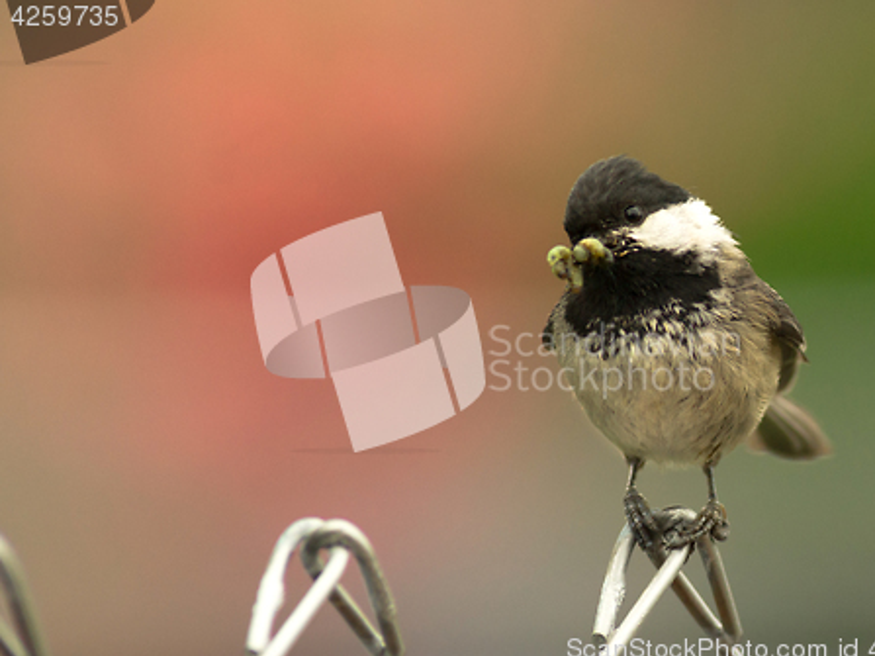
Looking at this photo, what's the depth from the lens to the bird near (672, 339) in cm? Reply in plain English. Depth: 20.3 centimeters.
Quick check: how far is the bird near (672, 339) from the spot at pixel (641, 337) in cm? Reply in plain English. Looks like 0.5 centimeters.
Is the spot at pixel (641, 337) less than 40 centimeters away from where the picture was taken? yes
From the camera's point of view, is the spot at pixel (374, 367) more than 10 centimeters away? yes
